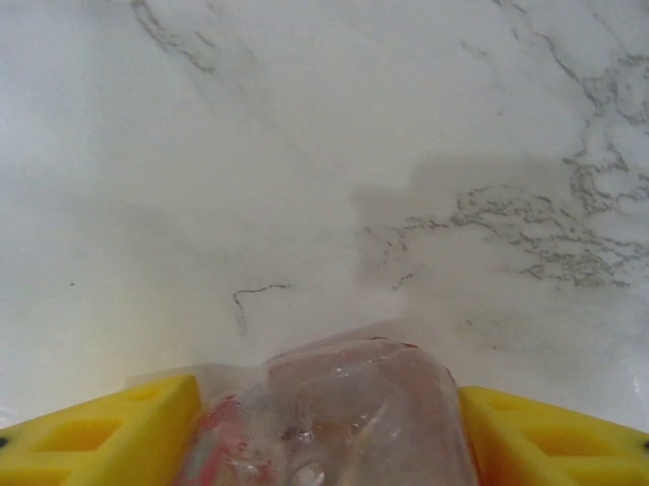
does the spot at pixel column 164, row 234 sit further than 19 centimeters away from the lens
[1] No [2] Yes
1
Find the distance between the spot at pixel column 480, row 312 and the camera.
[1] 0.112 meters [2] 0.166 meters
1
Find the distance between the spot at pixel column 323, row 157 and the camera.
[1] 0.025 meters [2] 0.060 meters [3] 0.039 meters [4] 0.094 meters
4
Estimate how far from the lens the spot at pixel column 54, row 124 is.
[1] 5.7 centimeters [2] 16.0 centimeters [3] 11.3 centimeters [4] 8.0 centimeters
4
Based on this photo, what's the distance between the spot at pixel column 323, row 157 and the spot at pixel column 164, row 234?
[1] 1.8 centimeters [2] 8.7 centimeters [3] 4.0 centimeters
3
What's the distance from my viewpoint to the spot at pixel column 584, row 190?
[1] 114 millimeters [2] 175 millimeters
1
